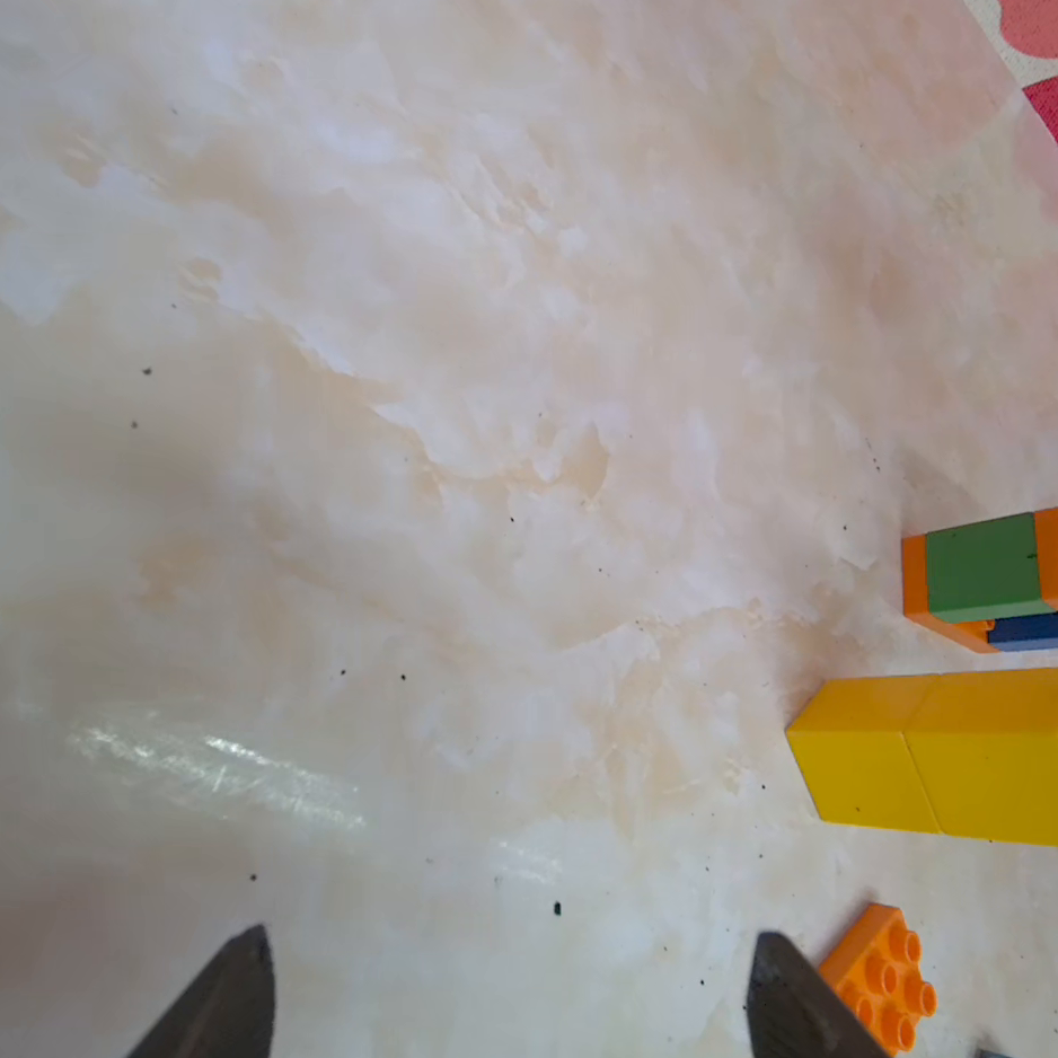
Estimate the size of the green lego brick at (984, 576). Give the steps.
Actual span ≈ 3.4 cm
Edge pixels: (975, 523), (992, 619)
Apparent span = √((992 − 975)² + (619 − 523)²) = 97 px
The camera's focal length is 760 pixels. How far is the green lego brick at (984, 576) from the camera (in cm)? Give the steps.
Depth = focal length × actual span / apparent span = 760 × 3.4 / 97 = 26.6 cm
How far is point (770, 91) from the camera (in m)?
0.31
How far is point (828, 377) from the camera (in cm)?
29.9
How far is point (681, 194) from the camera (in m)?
0.26
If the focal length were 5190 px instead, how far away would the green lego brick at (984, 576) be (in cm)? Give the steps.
Depth = focal length × actual span / apparent span = 5190 × 3.4 / 97 = 181.9 cm
